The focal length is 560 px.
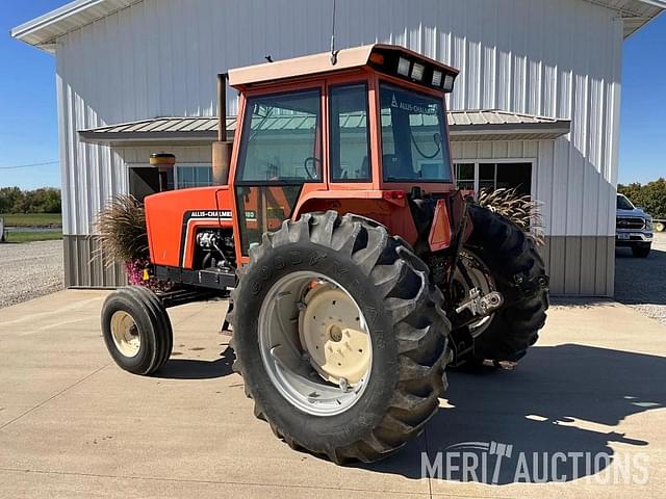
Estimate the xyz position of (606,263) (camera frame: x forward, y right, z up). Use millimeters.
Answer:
(9188, 4518, -232)

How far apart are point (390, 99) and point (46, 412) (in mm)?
3551

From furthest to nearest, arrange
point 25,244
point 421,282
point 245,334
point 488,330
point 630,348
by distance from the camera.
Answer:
point 25,244
point 630,348
point 488,330
point 245,334
point 421,282

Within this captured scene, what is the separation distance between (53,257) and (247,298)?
1559 cm

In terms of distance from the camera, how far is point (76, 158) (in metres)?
10.3

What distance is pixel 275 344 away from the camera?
3803 millimetres

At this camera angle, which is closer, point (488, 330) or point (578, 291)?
point (488, 330)

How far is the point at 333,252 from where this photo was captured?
129 inches

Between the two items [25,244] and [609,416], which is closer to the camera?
[609,416]

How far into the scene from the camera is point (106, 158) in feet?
33.5

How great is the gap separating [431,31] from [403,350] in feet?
25.2

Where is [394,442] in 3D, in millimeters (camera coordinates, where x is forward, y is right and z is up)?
(3174, 354, -1103)

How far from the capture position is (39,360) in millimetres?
5766

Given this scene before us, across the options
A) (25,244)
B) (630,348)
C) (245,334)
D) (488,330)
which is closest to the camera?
(245,334)

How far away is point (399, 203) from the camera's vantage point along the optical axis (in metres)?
3.58

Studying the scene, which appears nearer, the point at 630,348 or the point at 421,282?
the point at 421,282

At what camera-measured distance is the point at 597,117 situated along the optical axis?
9.04 m

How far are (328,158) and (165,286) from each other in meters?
4.77

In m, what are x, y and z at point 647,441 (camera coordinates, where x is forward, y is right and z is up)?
(3.80, 2.15, -1.31)

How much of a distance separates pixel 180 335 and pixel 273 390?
3.51 meters

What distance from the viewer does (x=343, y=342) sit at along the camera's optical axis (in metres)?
3.71

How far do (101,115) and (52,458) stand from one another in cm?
802

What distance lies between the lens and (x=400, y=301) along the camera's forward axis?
3.06m
